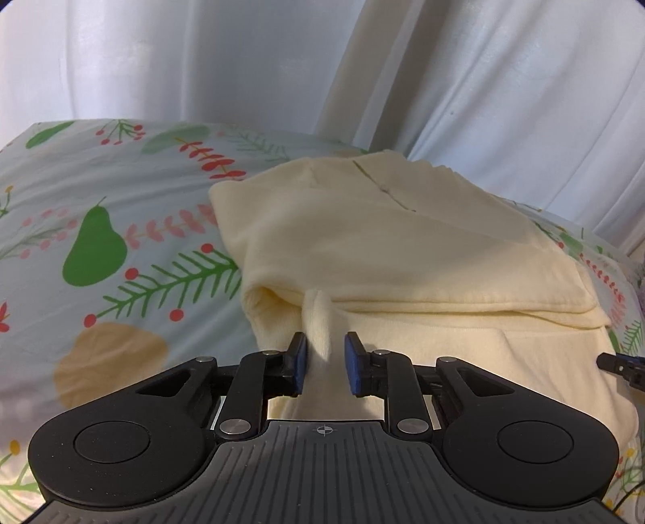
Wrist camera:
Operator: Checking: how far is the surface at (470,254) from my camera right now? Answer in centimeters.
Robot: 26.9 cm
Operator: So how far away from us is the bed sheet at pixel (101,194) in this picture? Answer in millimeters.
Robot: 222 mm
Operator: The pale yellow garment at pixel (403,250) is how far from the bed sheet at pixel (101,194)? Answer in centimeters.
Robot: 28.2 cm
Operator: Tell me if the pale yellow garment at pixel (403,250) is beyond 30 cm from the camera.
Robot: No
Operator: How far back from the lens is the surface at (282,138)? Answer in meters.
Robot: 0.349 m
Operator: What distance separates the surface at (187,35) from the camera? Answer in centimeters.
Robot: 25.7 cm
